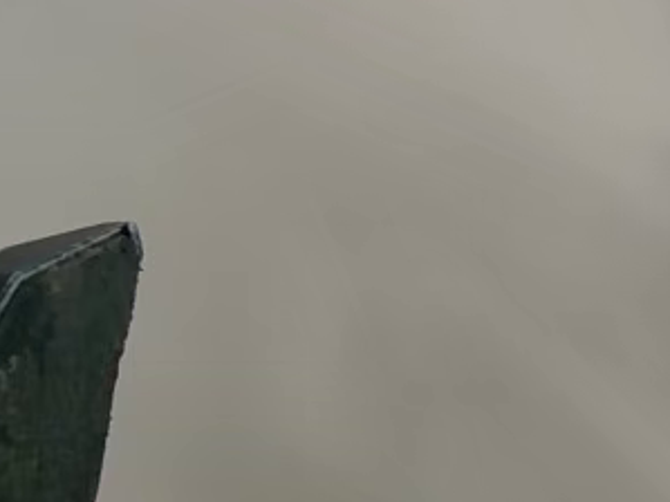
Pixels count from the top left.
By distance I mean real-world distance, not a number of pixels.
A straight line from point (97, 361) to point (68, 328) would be 9mm long.
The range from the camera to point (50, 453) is 76mm.
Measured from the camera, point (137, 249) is 103mm away.
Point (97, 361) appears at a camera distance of 90mm.
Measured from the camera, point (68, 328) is 82mm away.
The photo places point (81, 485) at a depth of 82mm.
